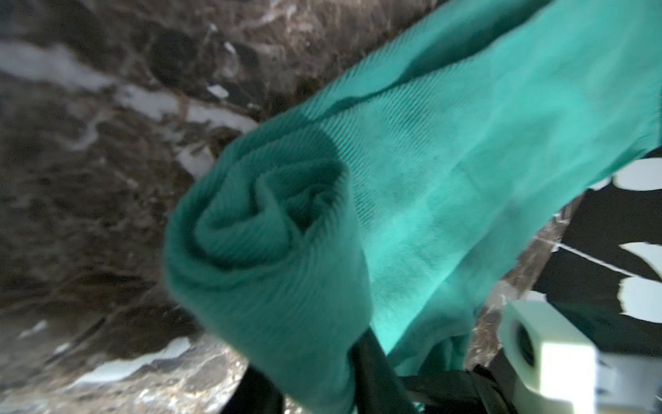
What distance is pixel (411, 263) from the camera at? Looks like 12.8 centimeters.
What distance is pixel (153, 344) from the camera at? Looks like 8.0 centimeters.
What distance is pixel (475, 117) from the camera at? Looks like 10.7 centimeters.
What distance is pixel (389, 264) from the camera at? Looks like 12.2 centimeters.
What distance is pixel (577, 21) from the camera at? Looks like 12.5 centimeters.
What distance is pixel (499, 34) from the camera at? Looks like 10.6 centimeters.
